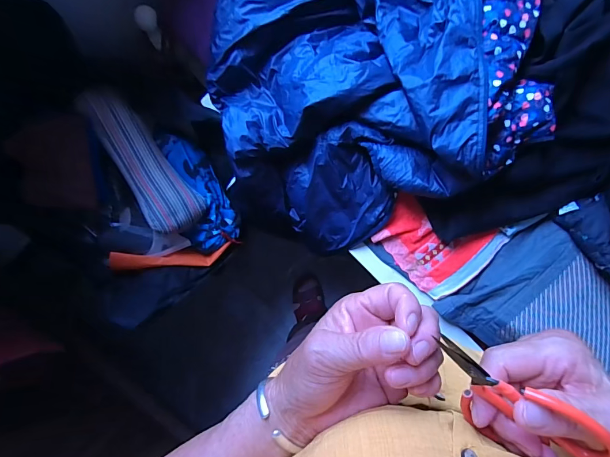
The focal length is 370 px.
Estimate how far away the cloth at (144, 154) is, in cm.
74.9
